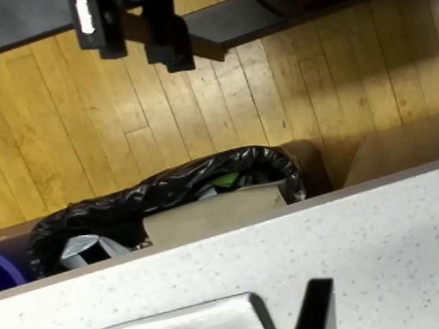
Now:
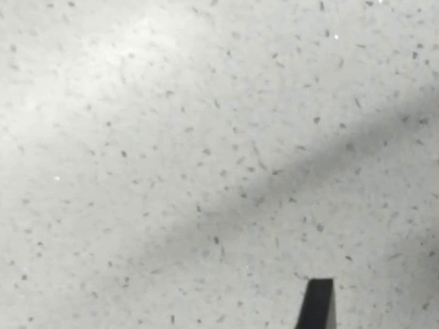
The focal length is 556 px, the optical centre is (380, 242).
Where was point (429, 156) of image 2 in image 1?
out of view
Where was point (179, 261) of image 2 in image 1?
out of view
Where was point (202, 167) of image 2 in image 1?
out of view
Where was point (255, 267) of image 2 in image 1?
out of view
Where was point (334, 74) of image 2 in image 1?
out of view
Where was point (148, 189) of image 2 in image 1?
out of view
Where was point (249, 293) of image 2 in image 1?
out of view
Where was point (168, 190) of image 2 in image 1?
out of view
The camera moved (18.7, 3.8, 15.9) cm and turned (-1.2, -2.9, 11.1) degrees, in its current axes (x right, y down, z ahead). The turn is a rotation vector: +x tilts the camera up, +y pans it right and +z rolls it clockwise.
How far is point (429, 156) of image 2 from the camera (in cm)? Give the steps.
In image 1: out of view, so can't triangulate
Depth by eye ≈ 21.5 cm
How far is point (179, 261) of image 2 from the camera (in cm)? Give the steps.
In image 1: out of view, so can't triangulate
Depth by eye ≈ 22.6 cm
